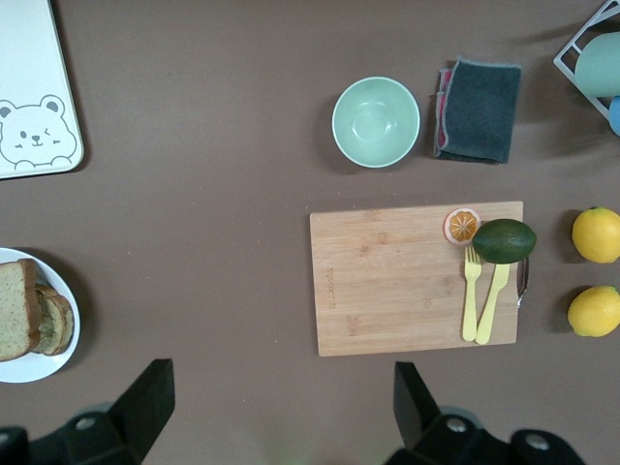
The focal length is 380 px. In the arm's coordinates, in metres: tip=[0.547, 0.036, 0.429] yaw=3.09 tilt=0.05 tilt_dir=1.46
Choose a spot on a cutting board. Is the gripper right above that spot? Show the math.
Cutting board: at (386, 266)
Where the gripper would land: (303, 226)
Gap right in the image ≈ 0.128 m
Gap up in the image ≈ -0.063 m
Image right, in the arm's axes = (cos(yaw), sin(yaw)) = (cos(3.09), sin(3.09)) = (-0.999, 0.052)
Image up, in the arm's axes = (-sin(yaw), cos(yaw)) = (-0.052, -0.999)
Move = gap right · image right + gap up · image up = 0.128 · (-0.999, 0.052) + (-0.063) · (-0.052, -0.999) = (-0.125, 0.070) m
New position = tip + move = (0.547, 0.036) + (-0.125, 0.070) = (0.422, 0.106) m
Length of the move = √((-0.125)² + 0.070²) = 0.143 m
Lined up (within 0.02 m)? 0.143 ≥ 0.02, so no
